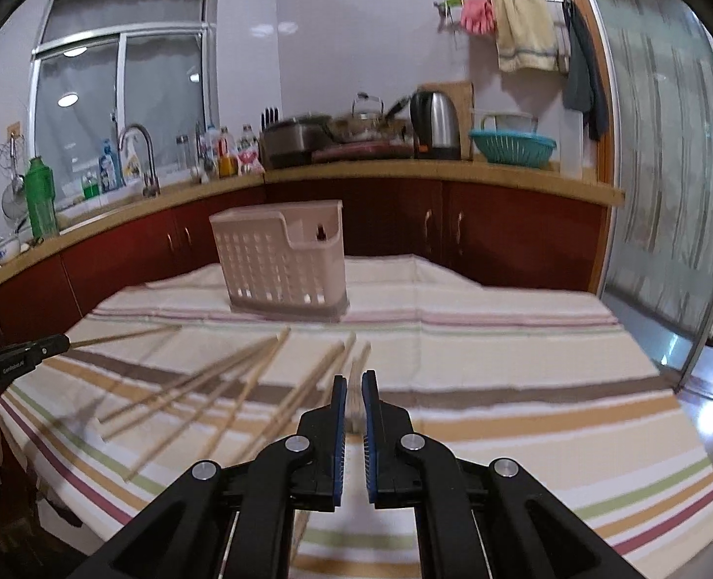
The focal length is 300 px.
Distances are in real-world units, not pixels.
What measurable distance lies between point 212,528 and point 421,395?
0.24 meters

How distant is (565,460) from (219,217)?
0.48 meters

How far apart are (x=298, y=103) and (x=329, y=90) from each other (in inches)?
10.04

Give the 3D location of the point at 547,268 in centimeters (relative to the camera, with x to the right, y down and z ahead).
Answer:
(42.6, -5.3, 57.4)

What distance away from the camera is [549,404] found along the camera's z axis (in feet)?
0.75

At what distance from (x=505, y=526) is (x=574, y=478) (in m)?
0.20

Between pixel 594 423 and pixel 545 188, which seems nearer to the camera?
pixel 594 423

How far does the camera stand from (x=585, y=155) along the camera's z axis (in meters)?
0.77

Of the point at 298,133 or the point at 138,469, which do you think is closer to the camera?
the point at 138,469

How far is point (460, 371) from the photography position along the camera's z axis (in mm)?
286

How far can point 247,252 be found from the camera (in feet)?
1.25

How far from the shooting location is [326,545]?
0.459ft

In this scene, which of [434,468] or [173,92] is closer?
[434,468]

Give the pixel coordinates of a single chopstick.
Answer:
(353, 377)

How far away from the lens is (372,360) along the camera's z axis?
1.031 feet

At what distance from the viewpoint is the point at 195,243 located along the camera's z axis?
36.21 inches

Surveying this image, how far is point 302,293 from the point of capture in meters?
0.39

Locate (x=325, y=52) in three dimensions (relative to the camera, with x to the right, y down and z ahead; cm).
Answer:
(-16.4, -133.2, 129.2)
